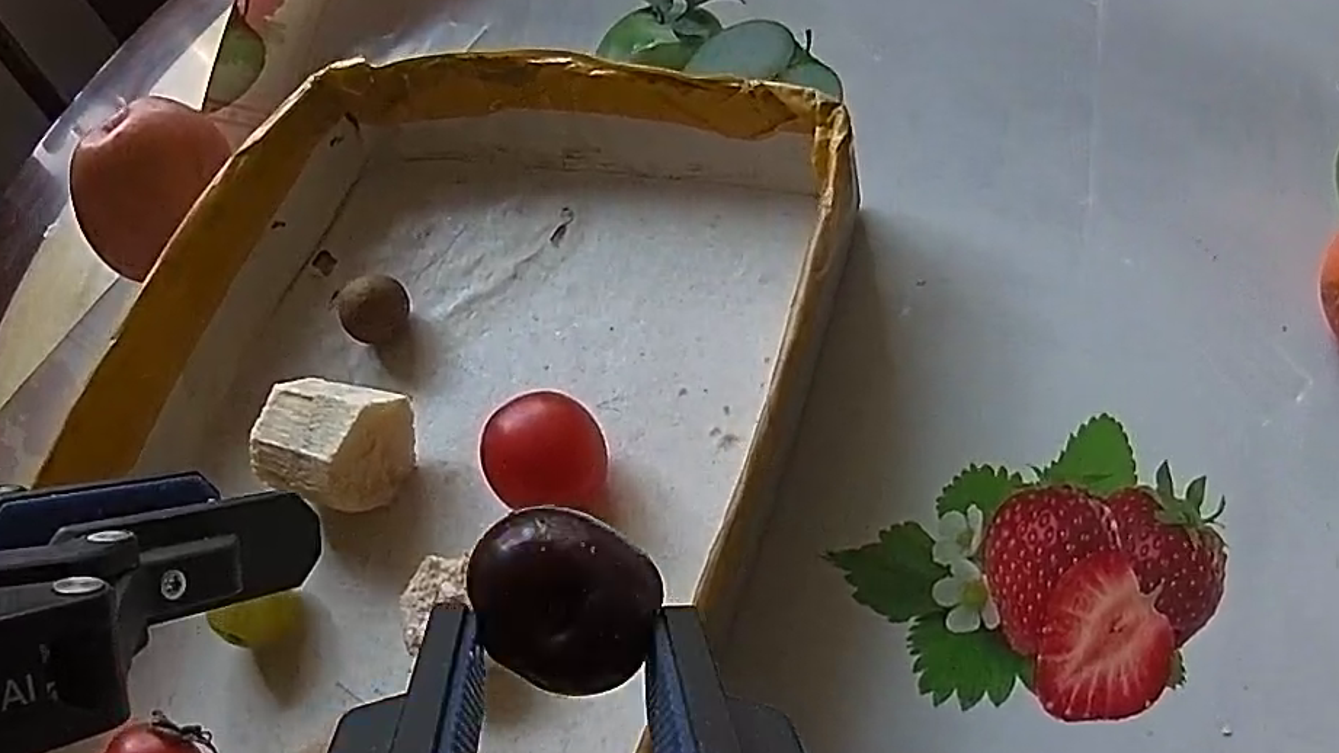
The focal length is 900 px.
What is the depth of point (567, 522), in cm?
12.4
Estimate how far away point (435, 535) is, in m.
0.23
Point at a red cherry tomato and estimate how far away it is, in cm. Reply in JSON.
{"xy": [545, 445], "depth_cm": 20.6}
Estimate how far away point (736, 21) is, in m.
0.28
